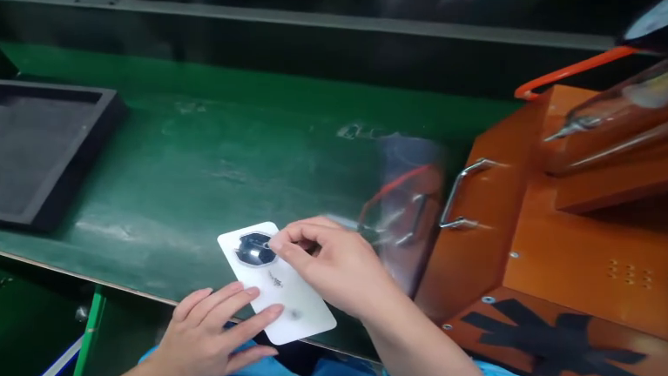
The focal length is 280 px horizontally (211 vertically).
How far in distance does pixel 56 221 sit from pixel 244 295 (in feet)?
0.880

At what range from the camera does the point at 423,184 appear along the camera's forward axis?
51.9 cm

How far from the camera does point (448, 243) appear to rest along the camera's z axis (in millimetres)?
356

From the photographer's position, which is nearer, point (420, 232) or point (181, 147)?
point (181, 147)

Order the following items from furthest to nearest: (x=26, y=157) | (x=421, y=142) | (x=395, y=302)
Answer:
(x=421, y=142) > (x=26, y=157) > (x=395, y=302)

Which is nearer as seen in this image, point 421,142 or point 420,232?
point 420,232

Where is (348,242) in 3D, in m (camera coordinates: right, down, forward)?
(0.012, 0.060, 0.254)

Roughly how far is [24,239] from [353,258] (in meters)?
0.379

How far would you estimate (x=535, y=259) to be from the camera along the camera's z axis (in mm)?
286

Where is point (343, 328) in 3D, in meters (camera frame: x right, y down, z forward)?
(0.014, 0.194, 0.297)

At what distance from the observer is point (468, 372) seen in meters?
0.226

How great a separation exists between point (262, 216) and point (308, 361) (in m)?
0.269

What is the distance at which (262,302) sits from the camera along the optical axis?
0.923 feet

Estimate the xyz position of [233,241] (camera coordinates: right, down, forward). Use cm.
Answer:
(-10.8, 8.1, 30.8)

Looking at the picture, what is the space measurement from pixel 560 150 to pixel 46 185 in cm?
52.4

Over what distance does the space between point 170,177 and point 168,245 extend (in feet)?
0.412

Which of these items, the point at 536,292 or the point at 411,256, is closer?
the point at 536,292

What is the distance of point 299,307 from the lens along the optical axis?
0.962 feet

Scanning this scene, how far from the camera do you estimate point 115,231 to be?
26.7cm

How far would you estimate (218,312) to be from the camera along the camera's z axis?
0.804ft

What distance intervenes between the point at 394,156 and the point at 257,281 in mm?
291

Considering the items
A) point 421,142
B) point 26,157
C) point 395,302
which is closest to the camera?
point 395,302

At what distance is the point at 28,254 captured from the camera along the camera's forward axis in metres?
0.216
